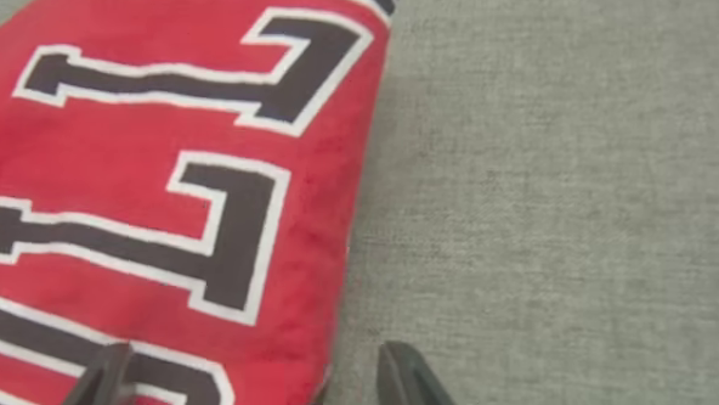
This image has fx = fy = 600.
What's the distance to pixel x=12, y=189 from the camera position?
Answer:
about 0.105 meters
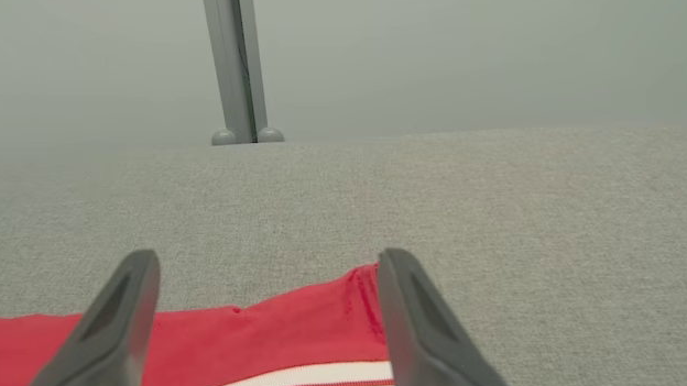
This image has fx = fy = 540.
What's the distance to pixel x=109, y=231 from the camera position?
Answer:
about 0.347 meters
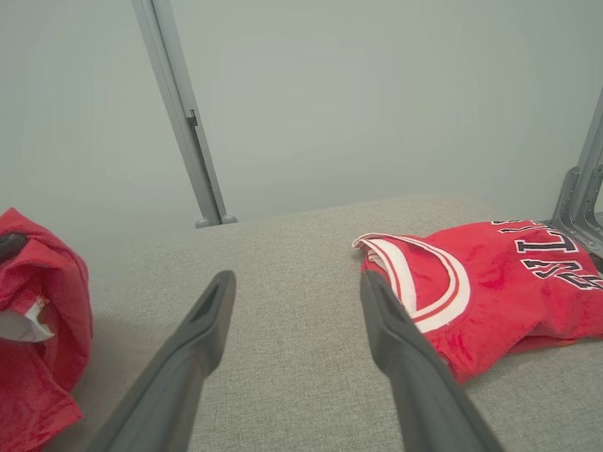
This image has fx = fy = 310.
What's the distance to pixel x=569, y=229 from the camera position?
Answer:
about 0.880 meters
